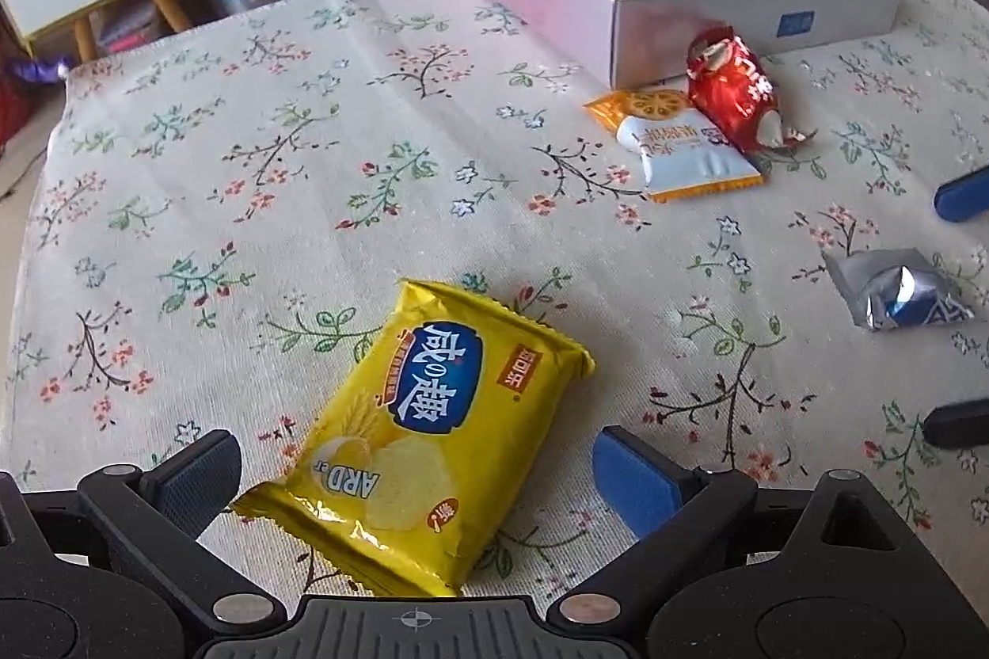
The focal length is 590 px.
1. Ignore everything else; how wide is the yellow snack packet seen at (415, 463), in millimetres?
54 millimetres.
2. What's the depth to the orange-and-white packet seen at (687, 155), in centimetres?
20.6 centimetres.
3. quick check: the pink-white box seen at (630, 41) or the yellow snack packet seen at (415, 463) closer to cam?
The yellow snack packet.
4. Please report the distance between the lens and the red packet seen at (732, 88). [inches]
8.4 inches.
